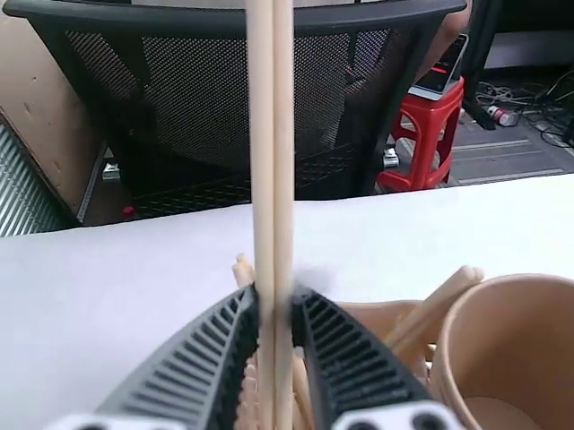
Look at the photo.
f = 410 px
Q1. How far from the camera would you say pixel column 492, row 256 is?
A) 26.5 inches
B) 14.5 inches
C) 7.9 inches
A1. B)

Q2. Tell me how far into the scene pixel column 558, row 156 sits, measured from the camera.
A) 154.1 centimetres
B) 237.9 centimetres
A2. A)

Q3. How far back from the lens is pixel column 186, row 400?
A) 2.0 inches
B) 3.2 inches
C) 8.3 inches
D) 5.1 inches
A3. B)

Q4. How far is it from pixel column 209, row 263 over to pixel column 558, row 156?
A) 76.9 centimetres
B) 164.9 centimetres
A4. B)

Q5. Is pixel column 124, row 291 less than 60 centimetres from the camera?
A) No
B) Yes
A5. B)

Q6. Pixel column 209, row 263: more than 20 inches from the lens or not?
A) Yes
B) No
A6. B)

